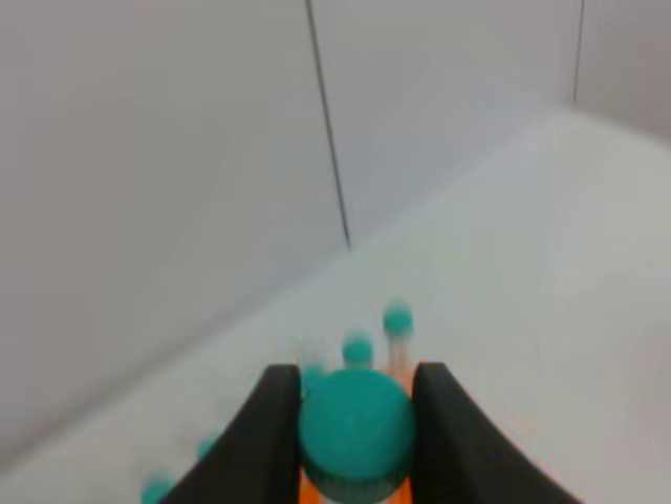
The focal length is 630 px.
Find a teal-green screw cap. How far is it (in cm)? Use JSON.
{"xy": [396, 319], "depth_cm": 61.6}
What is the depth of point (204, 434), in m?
0.562
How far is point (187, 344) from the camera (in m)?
0.596
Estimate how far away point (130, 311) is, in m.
0.539
